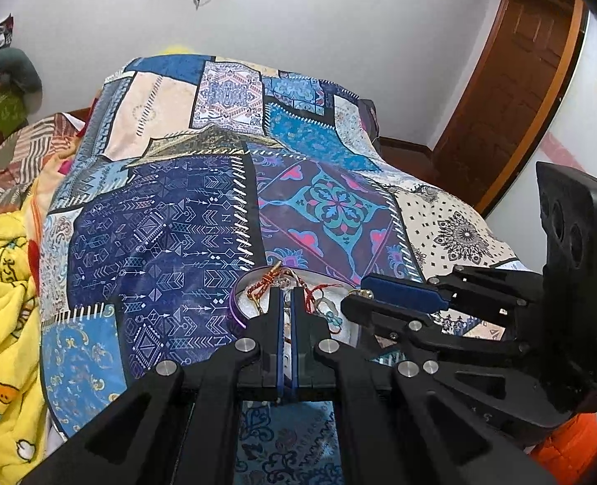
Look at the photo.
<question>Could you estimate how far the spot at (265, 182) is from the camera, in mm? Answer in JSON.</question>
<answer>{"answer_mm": 276}</answer>
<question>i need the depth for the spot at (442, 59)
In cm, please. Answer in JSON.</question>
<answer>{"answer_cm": 132.0}</answer>
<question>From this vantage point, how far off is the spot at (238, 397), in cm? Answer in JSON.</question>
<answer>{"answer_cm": 6.6}</answer>
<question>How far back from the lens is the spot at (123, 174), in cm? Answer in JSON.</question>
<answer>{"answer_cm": 24.7}</answer>
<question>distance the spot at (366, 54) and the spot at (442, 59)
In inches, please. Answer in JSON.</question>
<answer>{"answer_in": 27.8}</answer>
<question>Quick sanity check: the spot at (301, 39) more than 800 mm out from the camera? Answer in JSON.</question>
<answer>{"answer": true}</answer>
